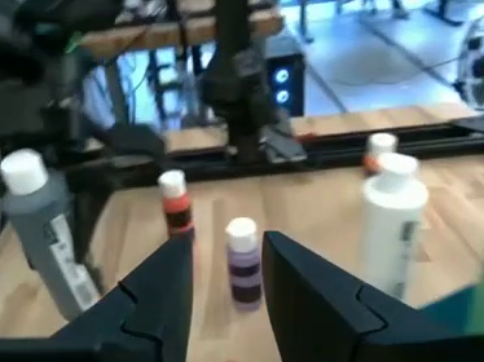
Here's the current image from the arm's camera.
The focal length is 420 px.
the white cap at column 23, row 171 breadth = 3.0 cm
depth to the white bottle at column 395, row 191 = 33.3 cm
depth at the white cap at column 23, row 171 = 30.7 cm
